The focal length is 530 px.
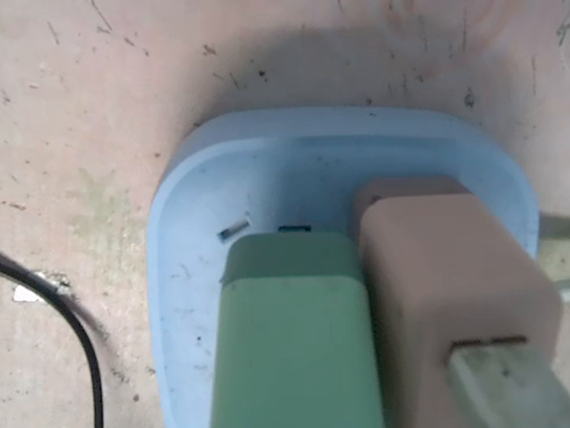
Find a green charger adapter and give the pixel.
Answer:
[295, 369]

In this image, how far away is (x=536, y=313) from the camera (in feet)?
0.300

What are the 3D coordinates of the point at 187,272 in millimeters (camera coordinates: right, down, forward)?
(-23, 13, 131)

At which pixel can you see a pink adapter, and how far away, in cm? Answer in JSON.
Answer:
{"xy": [447, 293], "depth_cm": 9.1}

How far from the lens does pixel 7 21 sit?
0.135 meters

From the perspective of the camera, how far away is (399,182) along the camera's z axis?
0.122m

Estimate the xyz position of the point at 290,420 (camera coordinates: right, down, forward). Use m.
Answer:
(0.001, 0.027, 0.077)

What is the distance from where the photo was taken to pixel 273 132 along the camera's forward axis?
123 millimetres

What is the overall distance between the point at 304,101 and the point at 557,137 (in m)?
0.073

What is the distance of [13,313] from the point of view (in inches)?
6.64

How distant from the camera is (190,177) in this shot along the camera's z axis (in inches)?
4.93

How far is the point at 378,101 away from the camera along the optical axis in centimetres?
14.6

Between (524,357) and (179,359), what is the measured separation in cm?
8.3

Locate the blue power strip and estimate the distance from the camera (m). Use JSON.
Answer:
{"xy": [179, 301], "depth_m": 0.133}

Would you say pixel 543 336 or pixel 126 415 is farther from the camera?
pixel 126 415

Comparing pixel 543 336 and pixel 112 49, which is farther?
pixel 112 49

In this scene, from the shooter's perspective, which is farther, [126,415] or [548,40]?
[126,415]

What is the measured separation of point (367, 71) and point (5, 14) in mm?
95

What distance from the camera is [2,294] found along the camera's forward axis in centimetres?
16.6
